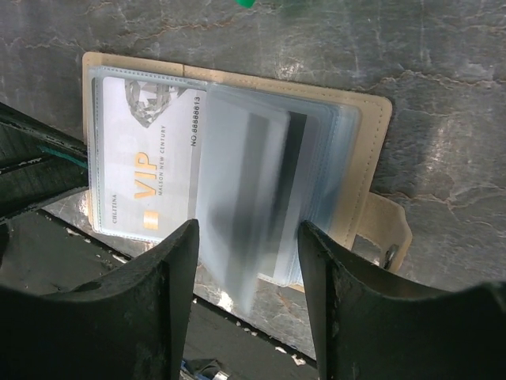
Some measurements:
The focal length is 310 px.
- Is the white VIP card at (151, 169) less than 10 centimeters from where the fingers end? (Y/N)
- Y
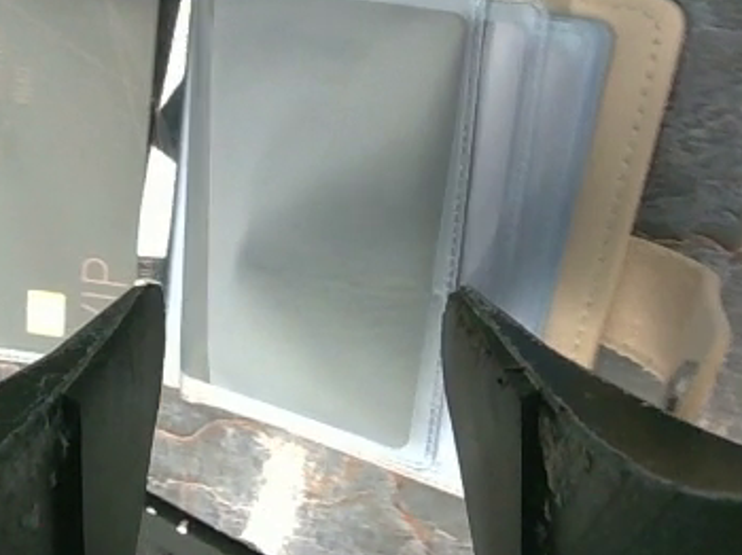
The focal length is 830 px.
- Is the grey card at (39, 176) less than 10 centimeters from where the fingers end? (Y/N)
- Y
